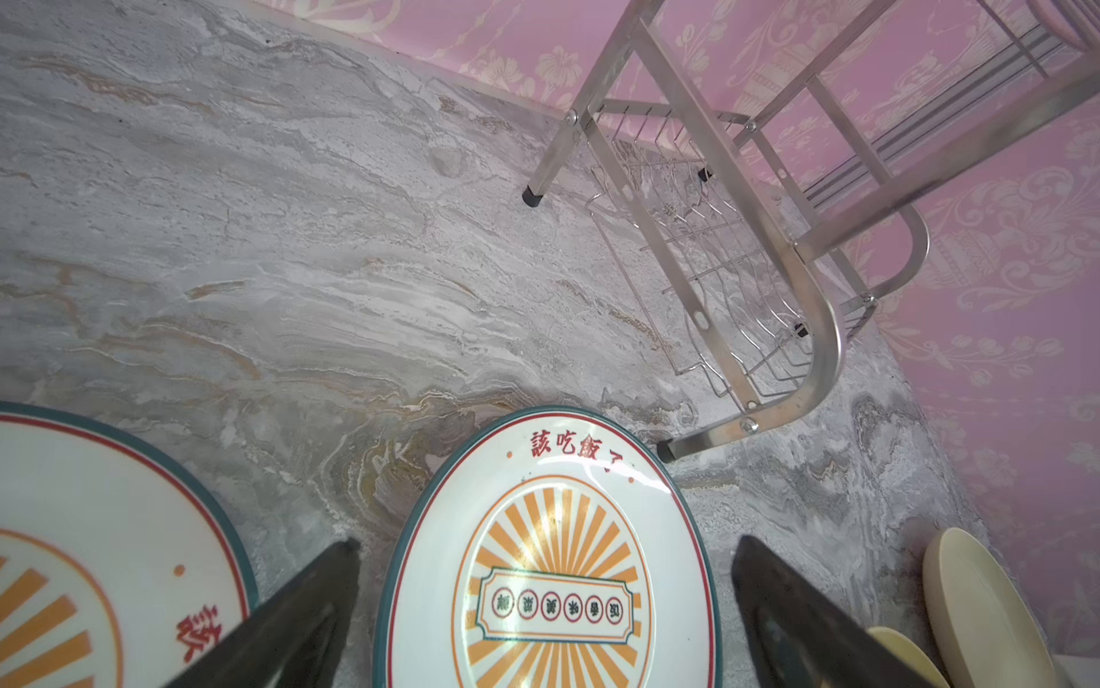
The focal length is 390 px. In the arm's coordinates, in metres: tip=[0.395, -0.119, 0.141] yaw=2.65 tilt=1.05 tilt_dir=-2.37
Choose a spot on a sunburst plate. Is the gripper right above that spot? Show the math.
Sunburst plate: at (548, 594)
Where the gripper would land: (425, 565)
Offset right in the image ~ 0.073 m
Offset up in the image ~ -0.014 m
Image right, in the arm's axes = (cos(yaw), sin(yaw)) = (cos(2.65), sin(2.65)) = (-0.882, 0.472)
Image up, in the arm's axes = (-sin(yaw), cos(yaw)) = (-0.472, -0.882)
Move = offset right * image right + offset up * image up = 0.073 * (-0.882, 0.472) + (-0.014) * (-0.472, -0.882) = (-0.058, 0.047) m
Goal = tip + move = (0.395, -0.119) + (-0.058, 0.047) = (0.337, -0.072) m
Distance to move = sqrt((-0.058)**2 + 0.047**2) = 0.075 m
Lined up (within 0.02 m)? 0.075 >= 0.02, so no
